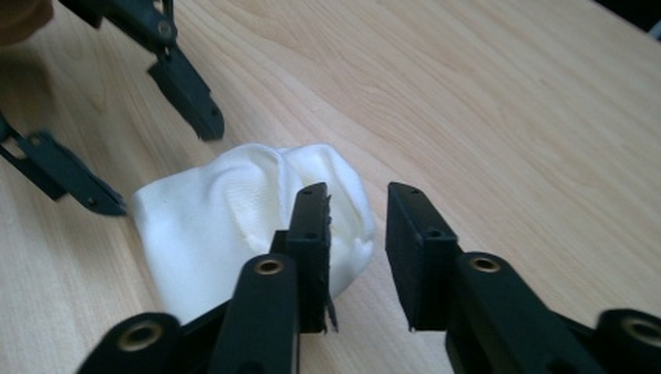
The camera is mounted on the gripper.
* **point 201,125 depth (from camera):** 14.8 centimetres
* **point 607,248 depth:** 19.1 centimetres
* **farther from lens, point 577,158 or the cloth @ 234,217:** Point 577,158
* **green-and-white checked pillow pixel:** Not found
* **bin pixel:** Not in frame
